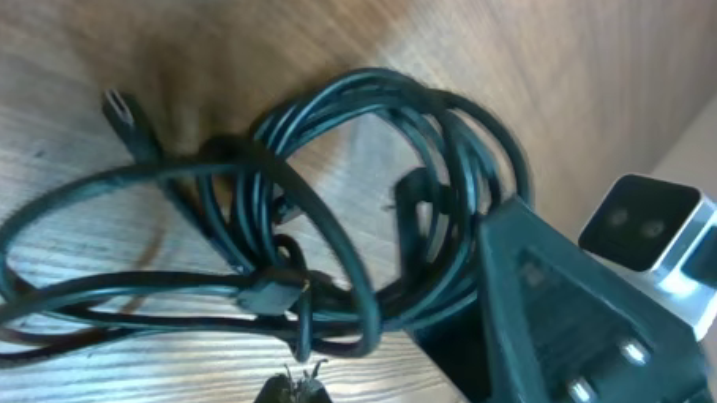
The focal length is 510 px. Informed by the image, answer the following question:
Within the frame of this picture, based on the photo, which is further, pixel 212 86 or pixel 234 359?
pixel 234 359

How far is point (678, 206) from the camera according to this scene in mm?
213

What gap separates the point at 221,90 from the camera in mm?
180

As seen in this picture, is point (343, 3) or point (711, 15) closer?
point (343, 3)

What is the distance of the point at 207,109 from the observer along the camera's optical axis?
18.0cm

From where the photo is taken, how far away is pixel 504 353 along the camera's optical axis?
0.157 m

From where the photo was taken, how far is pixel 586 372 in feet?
0.533

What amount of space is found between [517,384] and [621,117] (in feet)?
1.539

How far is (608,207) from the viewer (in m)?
0.234

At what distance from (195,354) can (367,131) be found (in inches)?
5.76

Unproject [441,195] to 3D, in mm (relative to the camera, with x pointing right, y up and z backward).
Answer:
(31, 2, -202)

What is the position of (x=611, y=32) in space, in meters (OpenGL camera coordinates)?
(0.184, 0.123, -0.400)

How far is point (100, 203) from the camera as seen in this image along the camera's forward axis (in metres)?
0.169

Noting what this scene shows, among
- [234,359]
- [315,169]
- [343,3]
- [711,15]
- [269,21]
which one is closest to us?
[269,21]

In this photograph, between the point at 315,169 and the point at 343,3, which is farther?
the point at 315,169

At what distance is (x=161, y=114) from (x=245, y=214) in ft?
0.149

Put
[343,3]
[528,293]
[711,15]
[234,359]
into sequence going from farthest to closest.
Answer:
1. [711,15]
2. [234,359]
3. [343,3]
4. [528,293]

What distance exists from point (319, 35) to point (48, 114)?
103mm

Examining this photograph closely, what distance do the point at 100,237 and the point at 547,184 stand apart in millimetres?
429

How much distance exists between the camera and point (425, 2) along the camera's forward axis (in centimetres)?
23.2

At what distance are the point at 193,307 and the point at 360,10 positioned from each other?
152 mm

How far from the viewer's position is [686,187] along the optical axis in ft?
0.707

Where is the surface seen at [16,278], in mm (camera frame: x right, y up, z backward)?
(-115, -26, -158)
